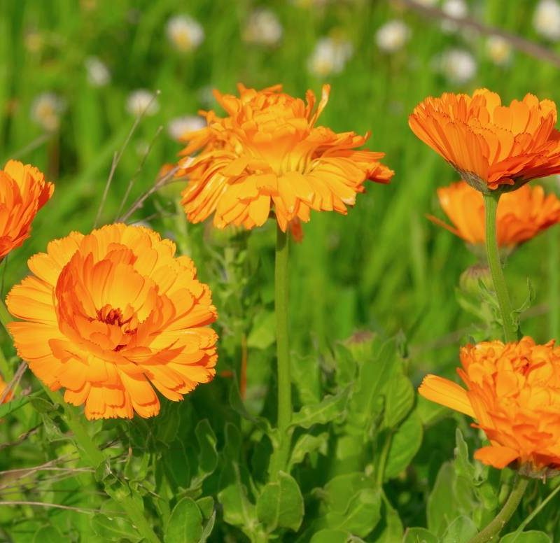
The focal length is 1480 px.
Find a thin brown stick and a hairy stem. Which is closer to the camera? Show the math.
Thin brown stick: pixel (120, 156), depth ≈ 51.5 cm
Hairy stem: pixel (498, 268), depth ≈ 42.9 cm
Compare the depths: 42.9 < 51.5
Closer: hairy stem
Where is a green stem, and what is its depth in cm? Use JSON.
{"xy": [282, 356], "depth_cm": 44.4}
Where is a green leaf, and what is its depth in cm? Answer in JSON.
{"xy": [442, 499], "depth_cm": 52.1}
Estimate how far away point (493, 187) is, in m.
0.43
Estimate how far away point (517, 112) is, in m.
0.43
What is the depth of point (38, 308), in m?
0.41
